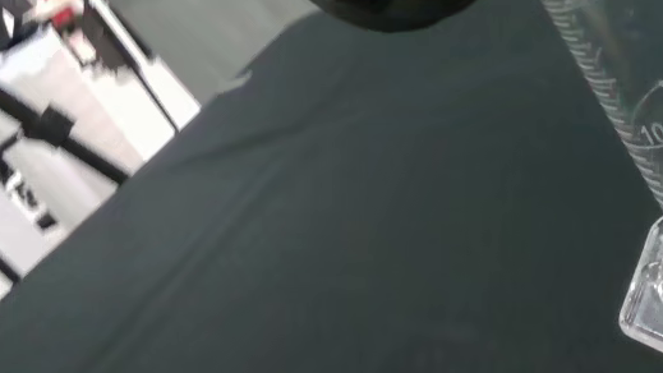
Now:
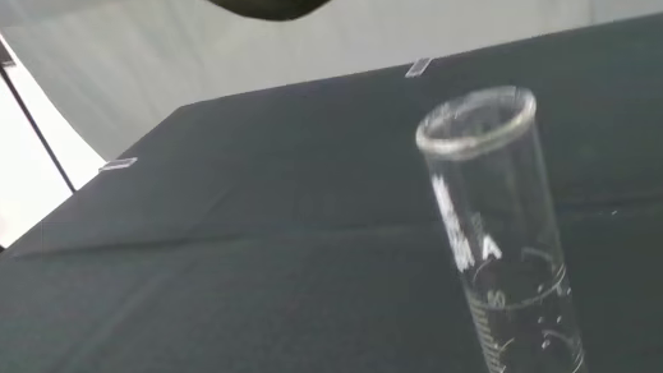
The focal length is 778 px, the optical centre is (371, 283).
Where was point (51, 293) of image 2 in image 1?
[179, 197]
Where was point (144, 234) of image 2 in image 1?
[264, 131]
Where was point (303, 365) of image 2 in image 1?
[438, 198]
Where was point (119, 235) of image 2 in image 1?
[239, 138]
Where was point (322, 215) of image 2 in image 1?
[445, 68]
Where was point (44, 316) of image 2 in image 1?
[173, 216]
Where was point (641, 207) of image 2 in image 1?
out of view
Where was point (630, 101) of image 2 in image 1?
out of view
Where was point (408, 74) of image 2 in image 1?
out of view
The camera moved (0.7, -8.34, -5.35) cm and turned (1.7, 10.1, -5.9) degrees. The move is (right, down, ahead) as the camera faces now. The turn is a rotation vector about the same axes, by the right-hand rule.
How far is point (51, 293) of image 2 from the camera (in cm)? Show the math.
Same point in image 1: (179, 197)
Lens distortion: small
Without the rotation = (179, 197) rotated by (-1.7, -10.1, 5.9) degrees = (36, 188)
Shift in y = 188 − 293 = -105 px
Pixels from centre = 188 − 283 = -95 px
Depth = (focal length × move down − pixels from centre × move ahead) / shift = (778 × (-8.34) − (-95) × (-5.35)) / (-105) = (-6488.52 − 508.25) / (-105) = -6996.77 / (-105) = 66.6 cm
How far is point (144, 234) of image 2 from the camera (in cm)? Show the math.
Same point in image 1: (264, 131)
Lens distortion: small
Without the rotation = (264, 131) rotated by (-1.7, -10.1, 5.9) degrees = (136, 132)
Shift in y = 132 − 234 = -102 px
Pixels from centre = 132 − 283 = -151 px
Depth = (focal length × move down − pixels from centre × move ahead) / shift = (778 × (-8.34) − (-151) × (-5.35)) / (-102) = (-6488.52 − 807.85) / (-102) = -7296.37 / (-102) = 71.5 cm
